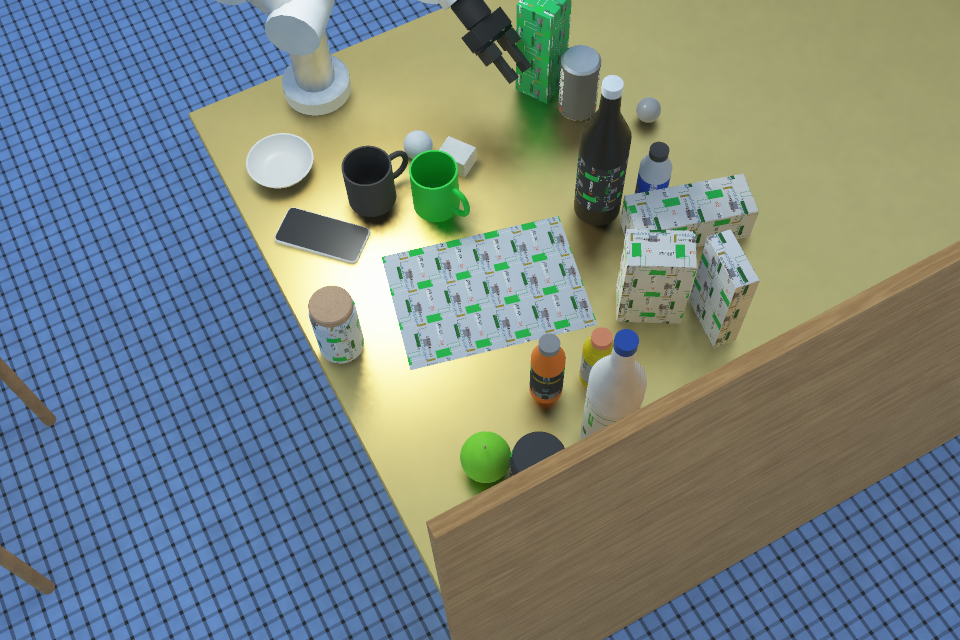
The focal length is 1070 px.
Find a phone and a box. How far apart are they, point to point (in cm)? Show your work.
Phone: at (322, 235), depth: about 173.0 cm
Box: at (694, 208), depth: about 166.1 cm
Difference across the image: about 59.0 cm
Depth difference = 173.0 - 166.1 = 6.9 cm
Total distance = sqrt(difference across the image^2 + depth difference^2) = sqrt(59.0^2 + 6.9^2) = 59.4 cm
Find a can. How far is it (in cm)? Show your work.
Position in the image: (579, 82)
Edges: (575, 120), (582, 45)
Size in pixels = sqrt((582 - 575)^2 + (120 - 45)^2) = 75 px
Actual size: about 12.9 cm
Depth = focal length * actual size / size in pixels = 1070 * 12.9 / 75 = 184.0 cm
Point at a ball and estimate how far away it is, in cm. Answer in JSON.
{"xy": [648, 109], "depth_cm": 180.1}
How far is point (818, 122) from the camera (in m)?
1.83
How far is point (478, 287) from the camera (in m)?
1.69
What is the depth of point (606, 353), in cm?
151.0
